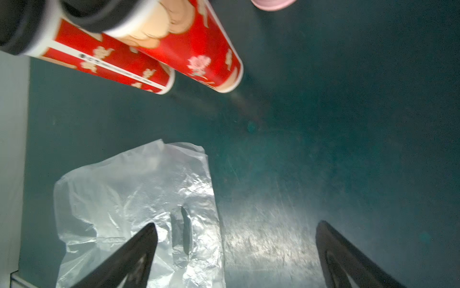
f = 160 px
- Would denying that the black lid seen at <96, 15> is to the right of the cup seen at <176, 30> be a mistake?
- no
- Someone faces the lens and wants the black lid seen at <96, 15>. Starting from the cup seen at <176, 30>, which way should they reach, their right or left?
- right
